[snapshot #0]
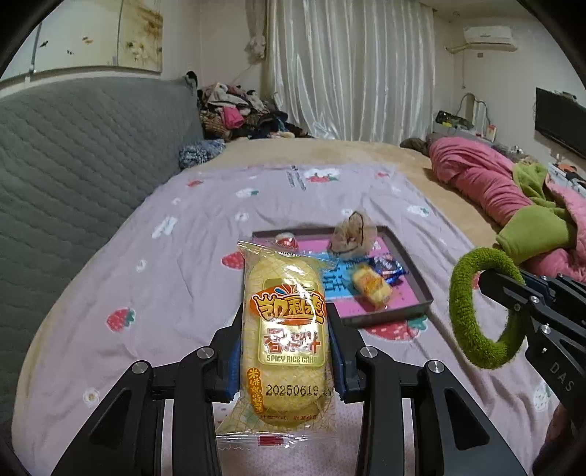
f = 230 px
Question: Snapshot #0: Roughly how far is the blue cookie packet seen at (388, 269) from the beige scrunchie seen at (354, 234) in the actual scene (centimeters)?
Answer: 11

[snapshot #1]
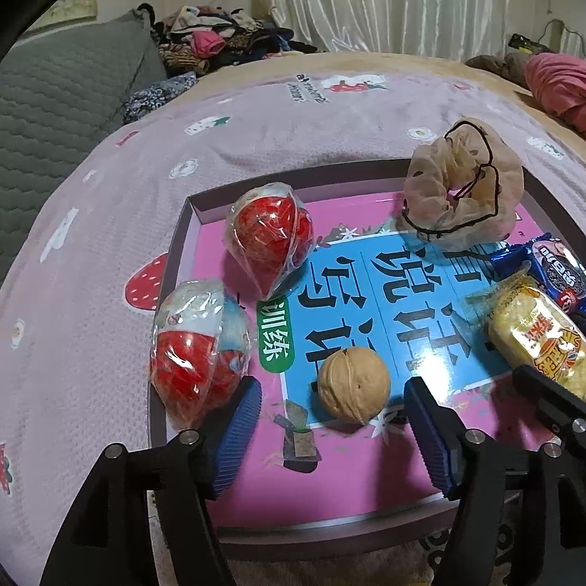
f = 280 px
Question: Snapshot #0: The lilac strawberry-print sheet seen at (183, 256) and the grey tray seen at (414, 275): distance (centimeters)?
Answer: 47

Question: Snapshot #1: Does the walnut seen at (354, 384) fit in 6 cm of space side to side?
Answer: Yes

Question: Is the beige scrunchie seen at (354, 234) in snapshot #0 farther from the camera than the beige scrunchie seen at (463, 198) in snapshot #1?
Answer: Yes

